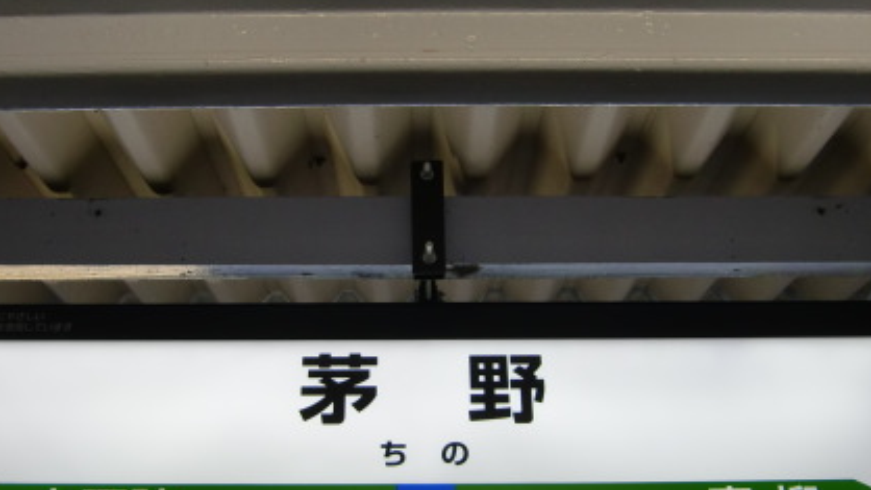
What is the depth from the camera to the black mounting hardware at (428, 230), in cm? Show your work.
Edges: (426, 159), (429, 302)
Real span parallel to the image plane ≈ 26.3 cm
Apparent span = √((429 − 426)² + (302 − 159)²) = 143 px
Focal length ≈ 1080 px
Distance from the camera = focal length × real span / apparent span = 1080 × 26.3 / 143 = 198.6 cm
